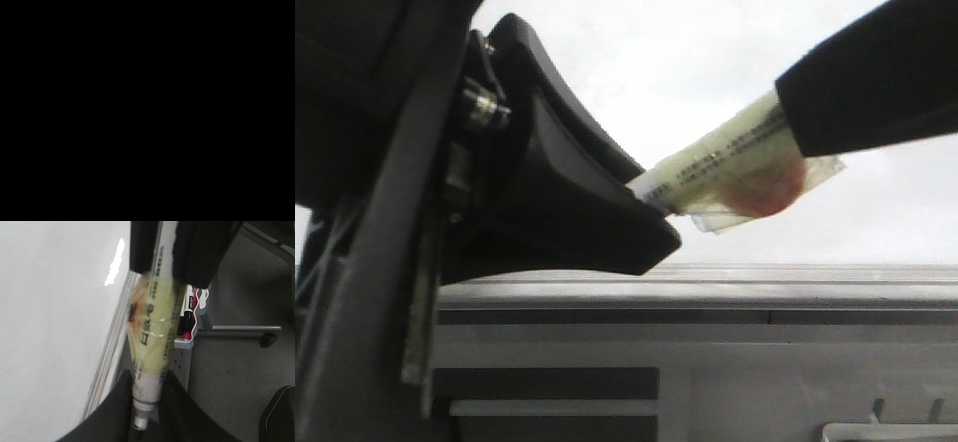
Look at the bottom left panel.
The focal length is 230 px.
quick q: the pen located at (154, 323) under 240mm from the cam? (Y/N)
Y
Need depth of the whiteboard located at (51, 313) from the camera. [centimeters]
21.8cm
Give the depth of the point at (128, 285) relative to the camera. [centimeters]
26.6cm
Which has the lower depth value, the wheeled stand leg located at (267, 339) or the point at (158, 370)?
the point at (158, 370)
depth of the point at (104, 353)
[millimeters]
224mm
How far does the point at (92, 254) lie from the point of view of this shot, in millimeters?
261mm
